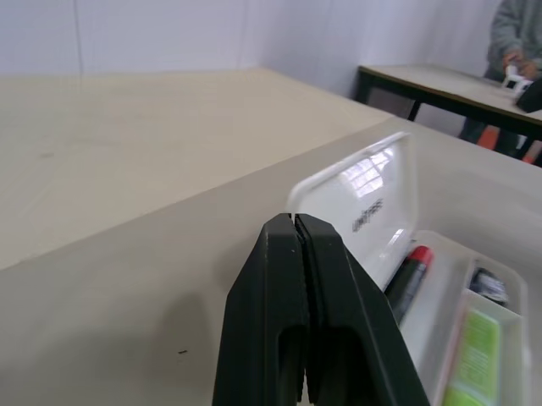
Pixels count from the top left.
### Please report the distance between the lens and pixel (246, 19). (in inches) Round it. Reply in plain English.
Pixel (246, 19) appears at a camera distance of 28 inches.

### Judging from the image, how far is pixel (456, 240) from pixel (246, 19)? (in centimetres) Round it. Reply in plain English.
Pixel (456, 240) and pixel (246, 19) are 62 centimetres apart.

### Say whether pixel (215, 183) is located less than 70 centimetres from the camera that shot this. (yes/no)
yes

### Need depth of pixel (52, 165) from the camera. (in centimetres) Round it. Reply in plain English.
Pixel (52, 165) lies at roughly 27 centimetres from the camera.

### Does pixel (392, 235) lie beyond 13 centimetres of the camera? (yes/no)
yes

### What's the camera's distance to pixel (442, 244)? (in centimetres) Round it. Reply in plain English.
Seen from the camera, pixel (442, 244) lies at a depth of 27 centimetres.

